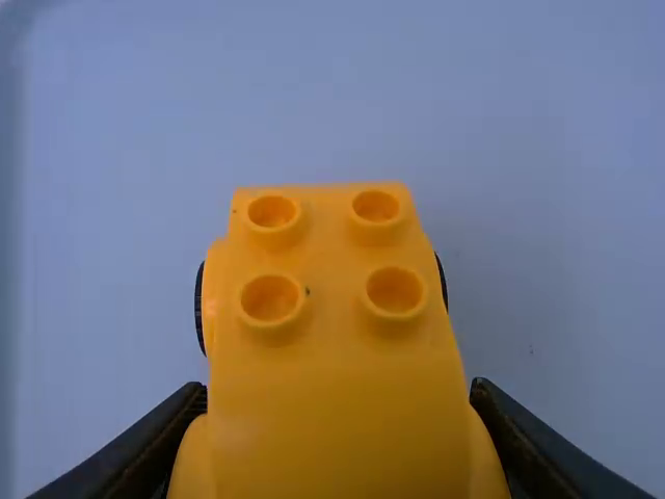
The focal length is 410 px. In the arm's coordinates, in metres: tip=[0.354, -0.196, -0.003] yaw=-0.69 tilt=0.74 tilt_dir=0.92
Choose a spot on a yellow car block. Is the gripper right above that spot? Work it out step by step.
Yellow car block: at (333, 313)
Going straight down, the gripper lands at: (336, 403)
Offset right in the picture ≈ 0.001 m
Offset up in the picture ≈ 0.016 m
Picture right, in the arm's axes = (cos(yaw), sin(yaw)) = (cos(-0.69), sin(-0.69)) = (0.771, -0.637)
Picture up, in the arm's axes = (-sin(yaw), cos(yaw)) = (0.637, 0.771)
Move = offset right * picture right + offset up * picture up = 0.001 * (0.771, -0.637) + 0.016 * (0.637, 0.771) = (0.011, 0.012) m
Target = tip + move = (0.354, -0.196) + (0.011, 0.012) = (0.365, -0.184) m
Distance to move = sqrt(0.011^2 + 0.012^2) = 0.016 m
Lined up (within 0.02 m)? 0.016 < 0.02, so yes
